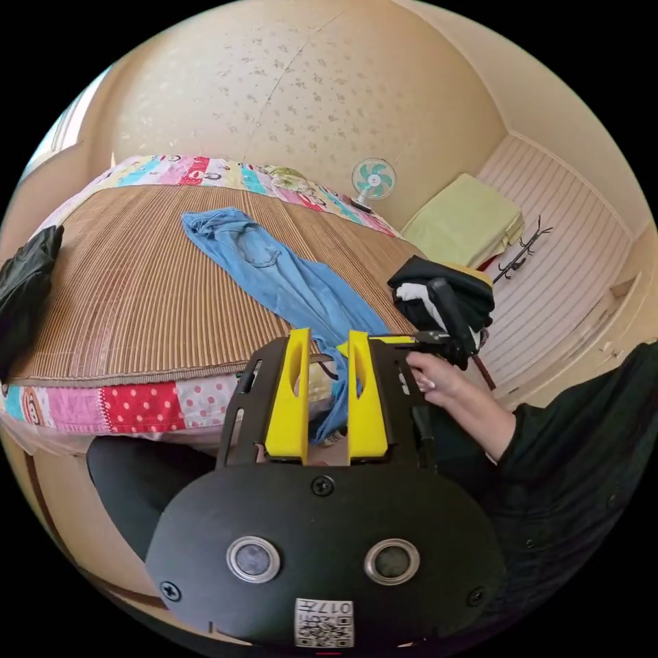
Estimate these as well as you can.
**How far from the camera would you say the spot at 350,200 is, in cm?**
Its depth is about 137.5 centimeters.

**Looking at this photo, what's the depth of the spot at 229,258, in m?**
Approximately 0.350 meters.

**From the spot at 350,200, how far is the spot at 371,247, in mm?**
I'd say 907 millimeters.

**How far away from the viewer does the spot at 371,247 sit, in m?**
Estimated at 0.821 meters.

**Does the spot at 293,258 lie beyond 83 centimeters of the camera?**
no

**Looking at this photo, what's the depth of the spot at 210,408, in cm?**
The depth is 21.0 centimeters.

